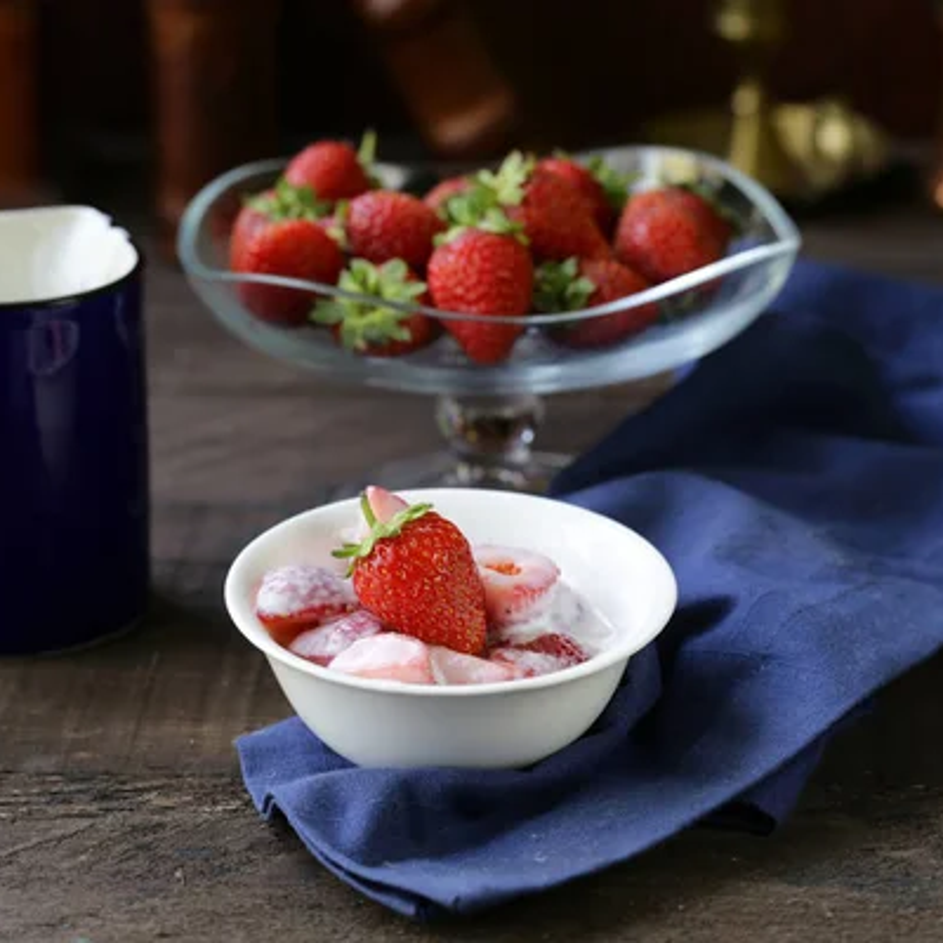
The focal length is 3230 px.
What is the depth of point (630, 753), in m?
0.872
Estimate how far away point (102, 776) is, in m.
0.882
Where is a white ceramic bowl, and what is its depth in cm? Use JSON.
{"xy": [484, 706], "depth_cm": 82.8}
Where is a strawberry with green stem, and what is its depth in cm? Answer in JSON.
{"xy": [482, 279], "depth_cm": 97.6}
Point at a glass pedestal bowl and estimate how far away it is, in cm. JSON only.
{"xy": [533, 364], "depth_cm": 100.1}
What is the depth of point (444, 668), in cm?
83.9
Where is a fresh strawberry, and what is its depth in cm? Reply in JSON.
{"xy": [420, 578], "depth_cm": 84.3}
